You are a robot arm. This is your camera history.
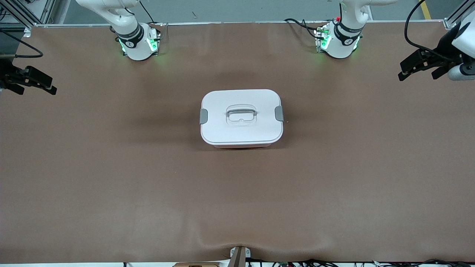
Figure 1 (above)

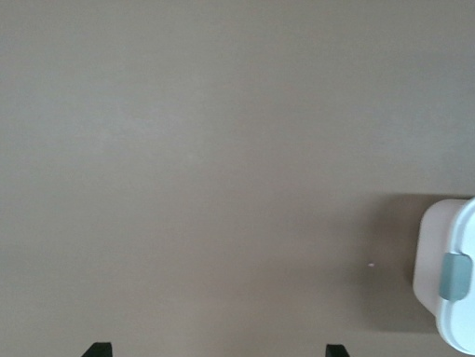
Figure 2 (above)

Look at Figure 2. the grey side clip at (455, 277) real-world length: 7 cm
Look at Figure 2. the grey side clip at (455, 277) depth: 48 cm
